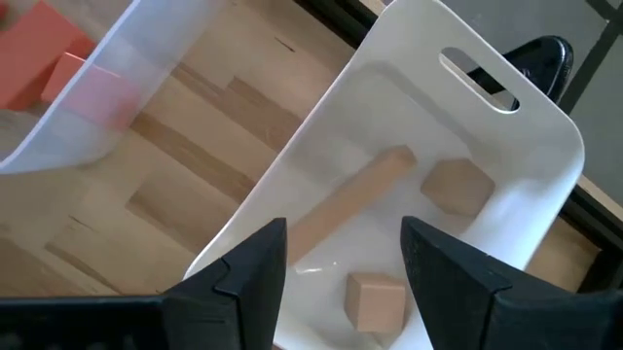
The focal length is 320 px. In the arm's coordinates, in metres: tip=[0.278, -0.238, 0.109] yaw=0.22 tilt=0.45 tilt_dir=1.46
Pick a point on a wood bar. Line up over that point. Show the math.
Wood bar: pixel (350, 205)
Where the gripper would land: (307, 212)
Offset right in the picture ≈ 0.029 m
Offset up in the picture ≈ 0.005 m
Picture right, in the arm's axes = (cos(yaw), sin(yaw)) = (cos(0.22), sin(0.22)) = (0.976, 0.218)
Picture up, in the arm's axes = (-sin(yaw), cos(yaw)) = (-0.218, 0.976)
Move = offset right × picture right + offset up × picture up = 0.029 × (0.976, 0.218) + 0.005 × (-0.218, 0.976) = (0.027, 0.011) m
Goal = tip + move = (0.278, -0.238) + (0.027, 0.011) = (0.305, -0.227) m
Distance to move = √(0.027² + 0.011²) = 0.029 m
Lined up before the move (within 0.02 m)? 0.029 ≥ 0.02, so no
